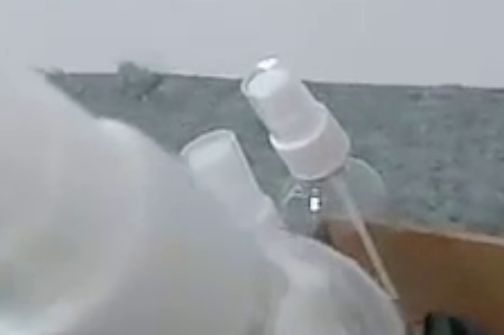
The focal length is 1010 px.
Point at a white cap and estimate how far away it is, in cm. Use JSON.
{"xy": [311, 142], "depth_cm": 33.3}
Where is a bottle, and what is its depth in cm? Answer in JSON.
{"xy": [331, 192], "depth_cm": 35.2}
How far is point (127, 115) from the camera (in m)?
0.622
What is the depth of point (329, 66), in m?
0.592
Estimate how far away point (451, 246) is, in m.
0.375
